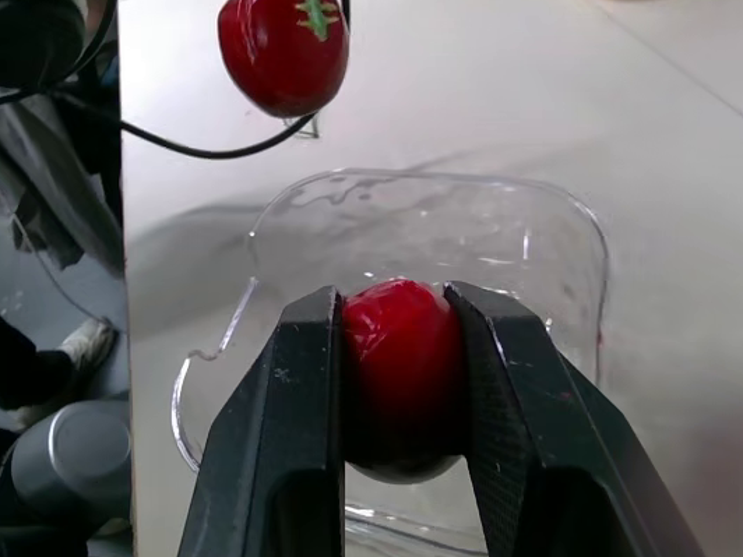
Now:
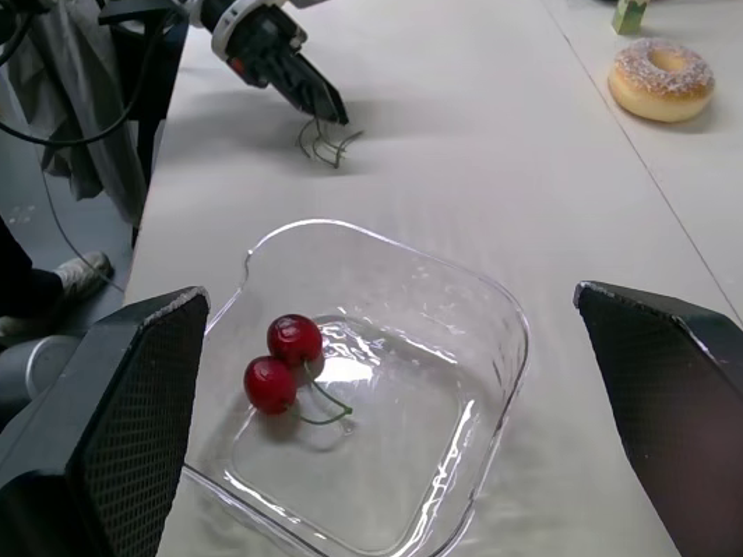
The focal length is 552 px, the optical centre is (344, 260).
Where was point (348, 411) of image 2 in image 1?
hidden
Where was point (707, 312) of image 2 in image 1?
on the gripper
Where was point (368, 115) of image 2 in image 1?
hidden
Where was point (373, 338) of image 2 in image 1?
hidden
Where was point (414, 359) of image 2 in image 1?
hidden
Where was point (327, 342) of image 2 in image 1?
hidden
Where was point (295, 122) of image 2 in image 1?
hidden
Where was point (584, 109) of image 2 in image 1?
[556, 3]
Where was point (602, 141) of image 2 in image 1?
[587, 28]
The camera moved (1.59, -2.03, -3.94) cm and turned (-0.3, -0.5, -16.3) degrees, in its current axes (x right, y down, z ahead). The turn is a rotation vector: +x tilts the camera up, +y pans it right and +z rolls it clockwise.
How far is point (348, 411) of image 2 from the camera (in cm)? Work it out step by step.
Match in image 1: hidden, so can't triangulate
Estimated depth: about 30.5 cm
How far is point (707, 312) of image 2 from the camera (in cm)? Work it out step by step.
Match in image 1: it moves with the camera, so can't triangulate
Estimated depth: about 7.5 cm
